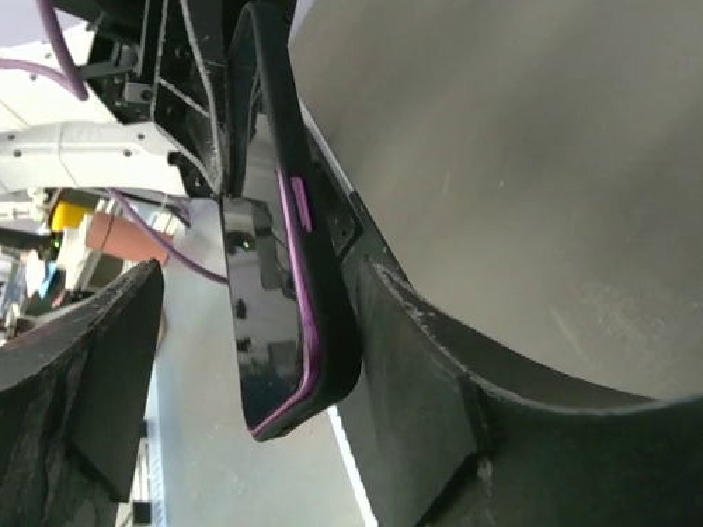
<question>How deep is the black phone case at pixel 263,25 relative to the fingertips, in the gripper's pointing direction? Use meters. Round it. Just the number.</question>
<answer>0.10</answer>
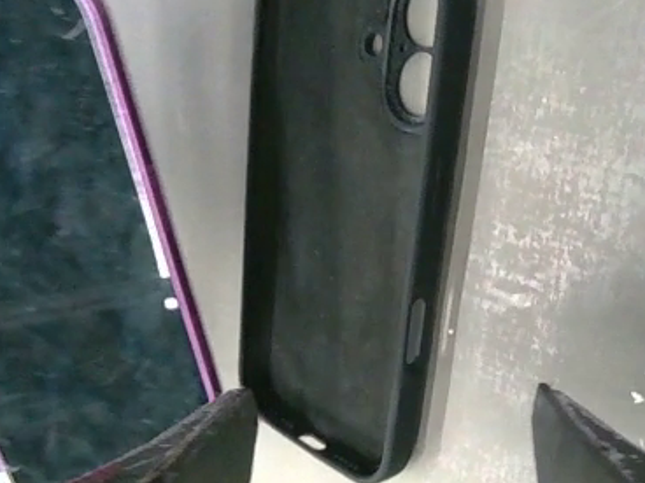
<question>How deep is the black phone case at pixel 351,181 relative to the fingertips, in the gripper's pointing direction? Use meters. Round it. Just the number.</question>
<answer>0.08</answer>
